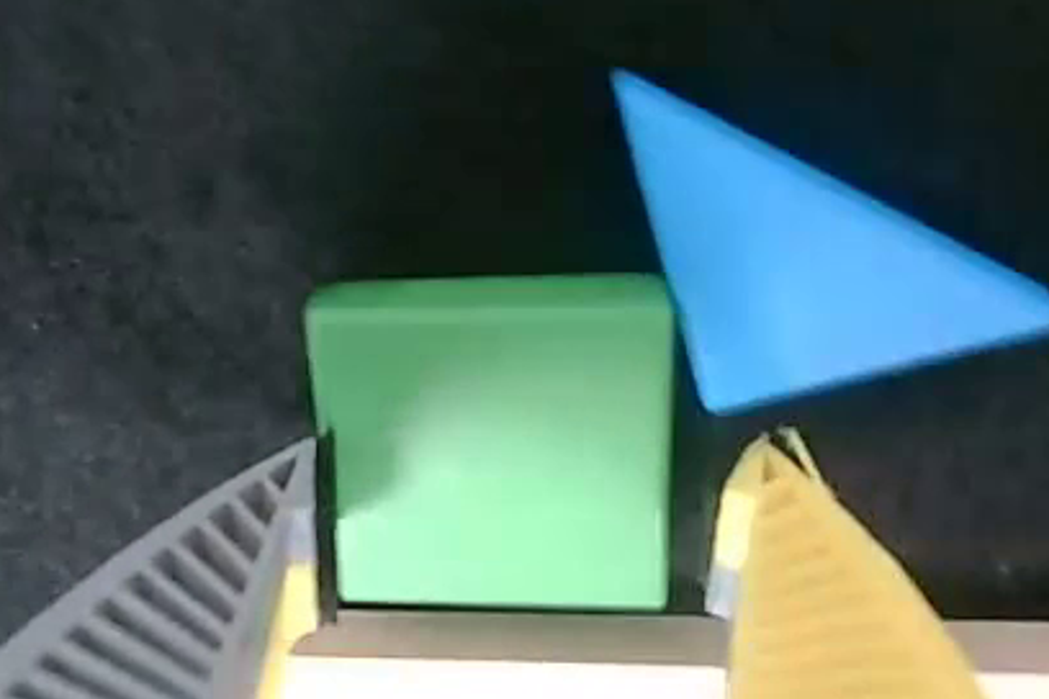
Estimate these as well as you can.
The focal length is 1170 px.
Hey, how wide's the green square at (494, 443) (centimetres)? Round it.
3 centimetres
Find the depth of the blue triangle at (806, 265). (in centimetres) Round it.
11 centimetres
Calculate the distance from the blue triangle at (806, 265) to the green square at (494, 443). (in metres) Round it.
0.03 metres
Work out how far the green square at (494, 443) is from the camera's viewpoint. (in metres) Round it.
0.11 metres
